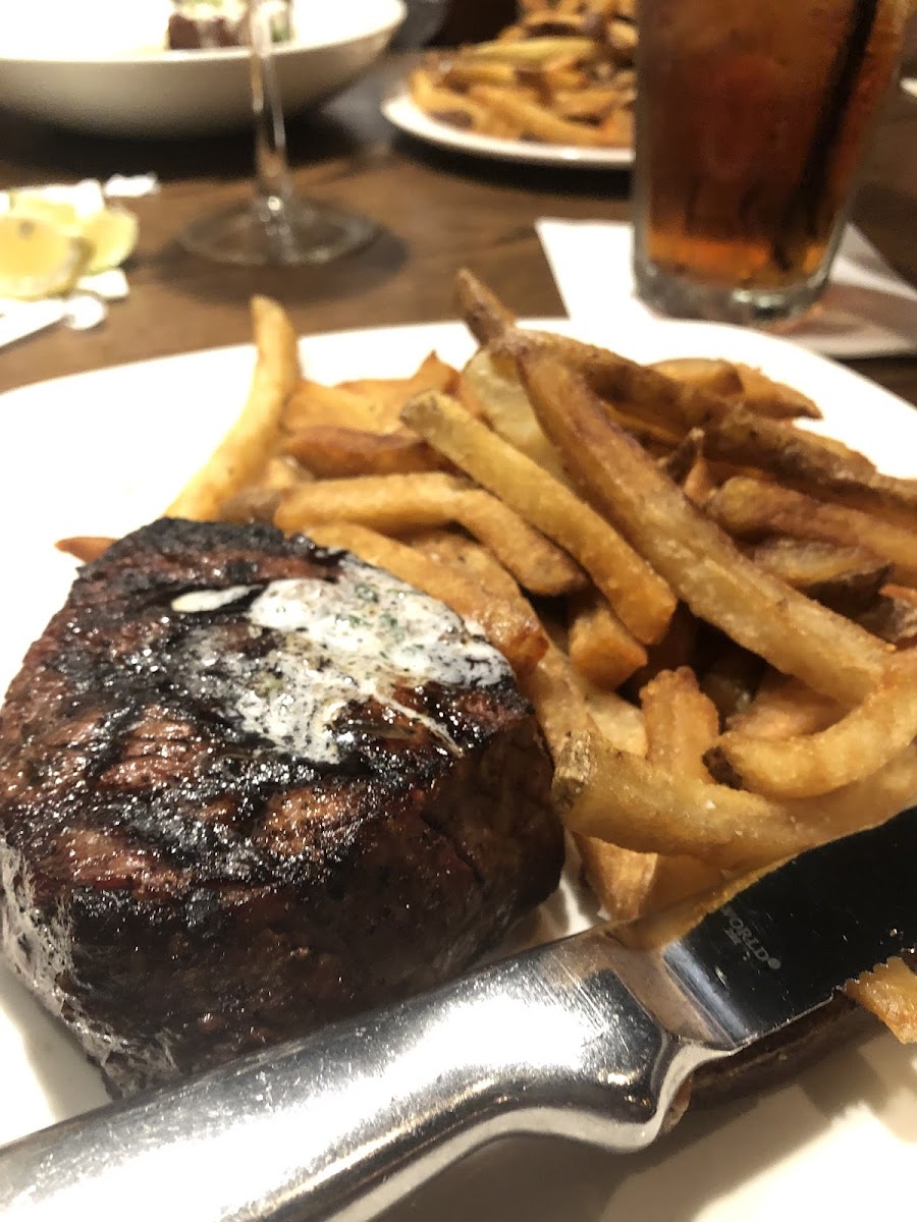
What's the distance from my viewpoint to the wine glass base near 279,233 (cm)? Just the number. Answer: 58.9
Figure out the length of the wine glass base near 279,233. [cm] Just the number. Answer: 7.5
